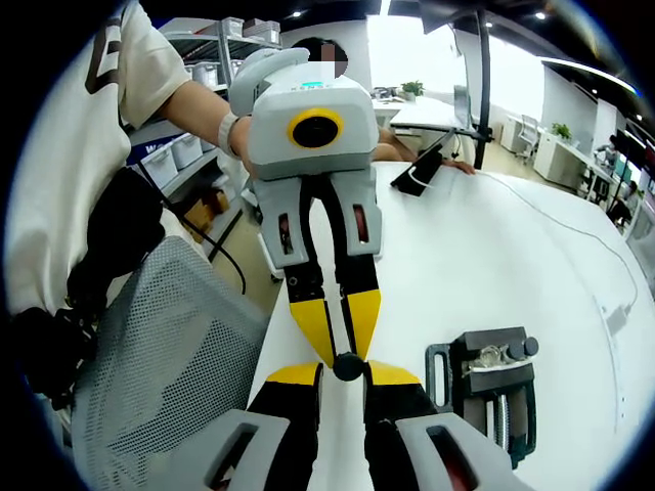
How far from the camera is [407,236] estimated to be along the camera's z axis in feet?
1.086

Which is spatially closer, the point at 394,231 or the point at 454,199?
the point at 394,231

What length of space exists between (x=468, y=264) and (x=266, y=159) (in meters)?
0.296

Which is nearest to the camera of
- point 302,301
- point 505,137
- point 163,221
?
point 302,301

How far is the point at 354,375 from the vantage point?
0.116 metres

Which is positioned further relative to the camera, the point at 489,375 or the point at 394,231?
the point at 394,231

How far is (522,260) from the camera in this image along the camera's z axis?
0.881 ft

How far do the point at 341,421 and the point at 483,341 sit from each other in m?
0.155

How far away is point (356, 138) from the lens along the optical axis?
103mm

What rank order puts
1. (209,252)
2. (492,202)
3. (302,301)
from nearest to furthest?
(302,301) < (492,202) < (209,252)

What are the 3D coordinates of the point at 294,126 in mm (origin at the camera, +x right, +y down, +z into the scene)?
(-20, -63, 87)

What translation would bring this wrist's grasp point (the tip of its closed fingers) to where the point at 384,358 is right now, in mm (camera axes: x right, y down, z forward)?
(45, 42, 82)

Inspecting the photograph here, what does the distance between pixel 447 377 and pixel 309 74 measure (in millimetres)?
273

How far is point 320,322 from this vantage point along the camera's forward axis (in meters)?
0.123

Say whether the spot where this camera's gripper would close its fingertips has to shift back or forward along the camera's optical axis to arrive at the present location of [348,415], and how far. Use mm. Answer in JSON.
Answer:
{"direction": "forward", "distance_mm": 44}

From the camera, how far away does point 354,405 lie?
17.6cm

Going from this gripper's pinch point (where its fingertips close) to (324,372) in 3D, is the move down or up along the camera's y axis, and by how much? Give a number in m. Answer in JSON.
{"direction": "down", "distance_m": 0.055}

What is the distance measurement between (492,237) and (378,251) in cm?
30.8

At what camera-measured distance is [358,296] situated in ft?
0.418

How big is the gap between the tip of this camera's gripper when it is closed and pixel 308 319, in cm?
3.4

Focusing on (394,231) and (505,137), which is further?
(505,137)

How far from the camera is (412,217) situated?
1.198 ft

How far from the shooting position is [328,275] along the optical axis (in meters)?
0.294

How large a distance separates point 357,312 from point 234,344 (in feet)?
0.613

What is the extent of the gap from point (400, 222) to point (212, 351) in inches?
13.39

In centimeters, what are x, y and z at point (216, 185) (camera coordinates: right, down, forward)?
(-98.2, -60.2, 149.3)

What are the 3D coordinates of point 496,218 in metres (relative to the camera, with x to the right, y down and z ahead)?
(0.321, -0.083, 0.346)
